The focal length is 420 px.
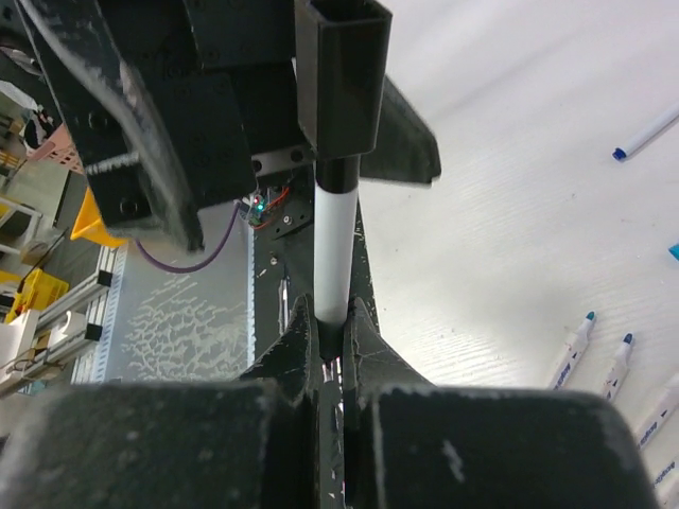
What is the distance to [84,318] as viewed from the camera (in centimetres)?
77.8

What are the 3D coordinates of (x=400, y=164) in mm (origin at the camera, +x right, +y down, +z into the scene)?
(19, -28, 126)

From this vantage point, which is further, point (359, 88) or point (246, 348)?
point (246, 348)

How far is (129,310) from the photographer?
690 mm

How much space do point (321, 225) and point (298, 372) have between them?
0.037 metres

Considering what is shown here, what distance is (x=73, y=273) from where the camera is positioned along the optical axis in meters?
3.171

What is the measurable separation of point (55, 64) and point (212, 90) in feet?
0.159

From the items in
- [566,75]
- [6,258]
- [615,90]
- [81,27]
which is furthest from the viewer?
[6,258]

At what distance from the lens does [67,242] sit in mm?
3580

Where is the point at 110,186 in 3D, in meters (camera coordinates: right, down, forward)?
(-0.080, -0.024, 0.144)

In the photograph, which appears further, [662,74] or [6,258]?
[6,258]

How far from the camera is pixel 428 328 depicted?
35.7cm

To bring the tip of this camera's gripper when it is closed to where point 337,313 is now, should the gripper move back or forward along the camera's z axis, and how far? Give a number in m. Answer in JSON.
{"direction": "back", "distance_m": 0.032}

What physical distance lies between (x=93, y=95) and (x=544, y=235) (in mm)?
310

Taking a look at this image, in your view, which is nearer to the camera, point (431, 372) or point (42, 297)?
point (431, 372)

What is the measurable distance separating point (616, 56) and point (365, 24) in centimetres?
37.3

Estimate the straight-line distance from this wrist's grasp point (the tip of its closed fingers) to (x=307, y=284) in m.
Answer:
0.313

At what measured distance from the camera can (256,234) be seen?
1.795 feet

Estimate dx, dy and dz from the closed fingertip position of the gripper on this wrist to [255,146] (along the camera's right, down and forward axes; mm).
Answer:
(-34, -63, 25)

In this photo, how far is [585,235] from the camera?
1.004 feet

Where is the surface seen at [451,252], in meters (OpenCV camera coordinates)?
(0.100, -0.003, 0.369)

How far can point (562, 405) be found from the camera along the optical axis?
0.034m

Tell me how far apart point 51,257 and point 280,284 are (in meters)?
4.087

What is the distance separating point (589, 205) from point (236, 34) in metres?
0.283

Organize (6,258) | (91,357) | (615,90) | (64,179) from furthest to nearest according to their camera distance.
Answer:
1. (64,179)
2. (6,258)
3. (91,357)
4. (615,90)

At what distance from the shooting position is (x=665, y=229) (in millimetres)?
277

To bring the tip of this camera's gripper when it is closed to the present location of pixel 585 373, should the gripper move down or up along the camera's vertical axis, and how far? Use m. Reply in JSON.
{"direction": "down", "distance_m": 0.062}
